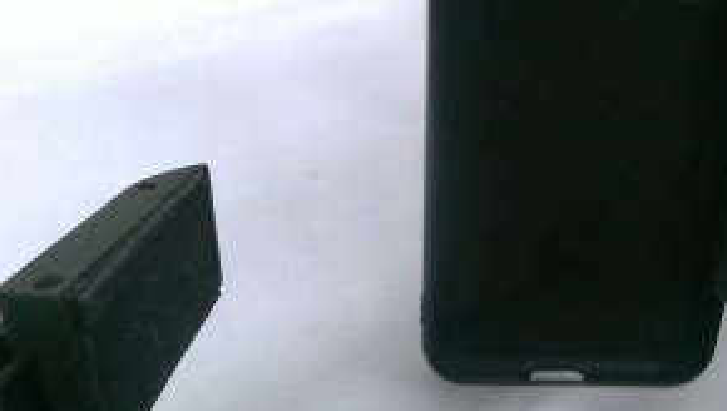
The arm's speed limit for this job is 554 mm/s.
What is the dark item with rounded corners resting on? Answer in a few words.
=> A white surface.
Not the pixel distance, the real one: how far is pixel (x=194, y=86) from the phone case located at (x=580, y=131) (centimetres)? Use a full sentence.
=> From pixel (x=194, y=86) to the phone case located at (x=580, y=131) it is 17.8 cm.
Has the phone case located at (x=580, y=131) got more than 6 cm of space between it and the camera? Return a boolean.
=> true
For this image, determine the depth of pixel (x=485, y=181). I need it in centimetres. Tell me briefly.
=> The depth of pixel (x=485, y=181) is 12.8 cm.
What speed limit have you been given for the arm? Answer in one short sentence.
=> The arm's speed limit is 554 mm/s.
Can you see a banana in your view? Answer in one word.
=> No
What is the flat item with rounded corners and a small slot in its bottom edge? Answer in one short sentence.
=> It looks like a black phone case.
